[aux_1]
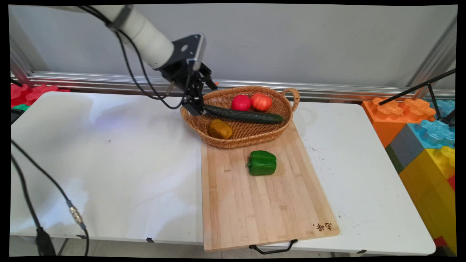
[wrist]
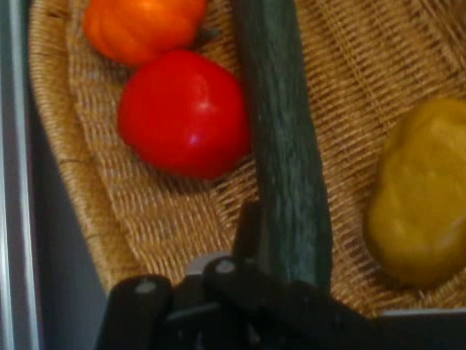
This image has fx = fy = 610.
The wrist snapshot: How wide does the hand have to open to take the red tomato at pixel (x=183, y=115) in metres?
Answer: 0.077 m
